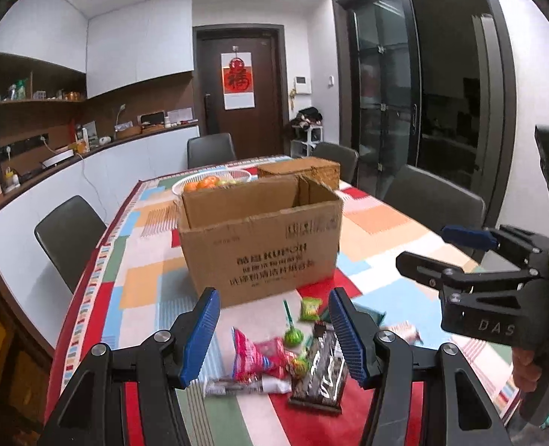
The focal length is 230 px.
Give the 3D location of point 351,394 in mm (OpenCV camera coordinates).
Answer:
(90, 199, 204)

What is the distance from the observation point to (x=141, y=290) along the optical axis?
1.241 ft

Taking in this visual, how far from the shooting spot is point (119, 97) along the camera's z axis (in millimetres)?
1628

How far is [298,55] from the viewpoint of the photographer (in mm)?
2061

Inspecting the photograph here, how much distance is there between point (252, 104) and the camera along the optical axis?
2.342 m

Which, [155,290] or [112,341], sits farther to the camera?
[155,290]

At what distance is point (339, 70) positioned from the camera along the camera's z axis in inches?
66.71

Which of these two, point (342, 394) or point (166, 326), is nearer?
point (342, 394)

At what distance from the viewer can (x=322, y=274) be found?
37.8 centimetres

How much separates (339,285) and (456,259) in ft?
0.984

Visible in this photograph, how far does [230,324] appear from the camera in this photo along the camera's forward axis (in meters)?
0.315

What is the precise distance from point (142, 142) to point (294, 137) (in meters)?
1.565

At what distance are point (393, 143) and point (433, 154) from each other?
68.8 centimetres

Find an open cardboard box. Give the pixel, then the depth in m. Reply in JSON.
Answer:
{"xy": [262, 241], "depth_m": 0.302}

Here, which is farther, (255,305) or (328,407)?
(255,305)

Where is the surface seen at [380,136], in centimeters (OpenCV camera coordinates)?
(86.6, -72.1, 165.9)

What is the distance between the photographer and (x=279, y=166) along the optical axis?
74.1 cm

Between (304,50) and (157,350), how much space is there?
9.291 ft

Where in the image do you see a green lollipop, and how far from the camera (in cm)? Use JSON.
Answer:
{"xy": [293, 336], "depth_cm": 26.9}

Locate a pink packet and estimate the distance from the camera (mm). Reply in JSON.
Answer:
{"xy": [256, 353], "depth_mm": 216}

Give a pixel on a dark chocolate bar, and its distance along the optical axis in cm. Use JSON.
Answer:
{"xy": [324, 368], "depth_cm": 22.9}
